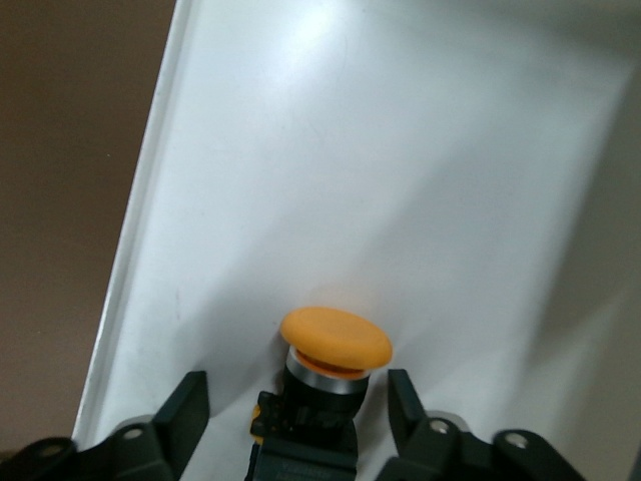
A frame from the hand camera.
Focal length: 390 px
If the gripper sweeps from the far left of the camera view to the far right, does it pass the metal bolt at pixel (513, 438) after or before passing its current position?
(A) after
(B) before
(A)
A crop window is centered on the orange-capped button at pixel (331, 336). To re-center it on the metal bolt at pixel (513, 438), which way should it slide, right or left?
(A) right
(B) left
(A)
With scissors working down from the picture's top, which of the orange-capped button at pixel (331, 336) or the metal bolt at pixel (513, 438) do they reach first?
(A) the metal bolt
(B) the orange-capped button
(B)
